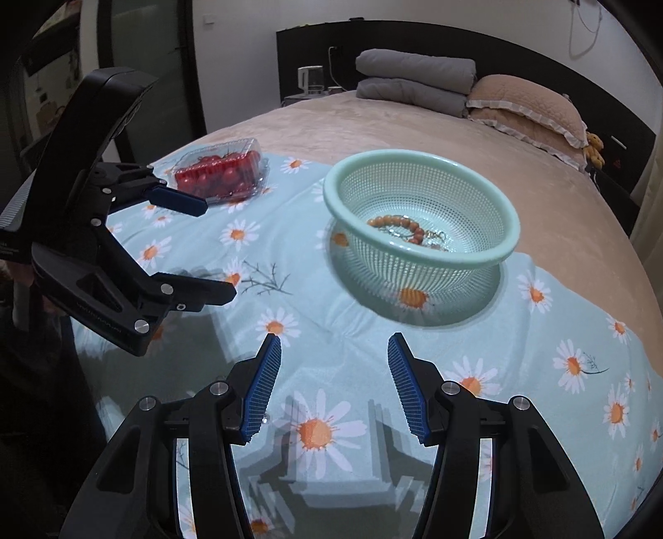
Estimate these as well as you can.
Input: I want to know how far the point at (130, 285) is from the camera. Roughly is fine.
Output: 97 millimeters.
Input: Let me know the depth of the point at (383, 131). Roughly is fine.
Output: 607 millimeters.
Input: Identify the one closer to the camera: the point at (317, 147) or the point at (309, 301).
Output: The point at (309, 301).
Input: Give me the depth of the point at (420, 133). Roughly is fine.
Output: 623 millimeters.
Input: how much further back is the point at (312, 91) compared to the point at (320, 472)
Roughly is fine.
Output: 1333 millimeters.
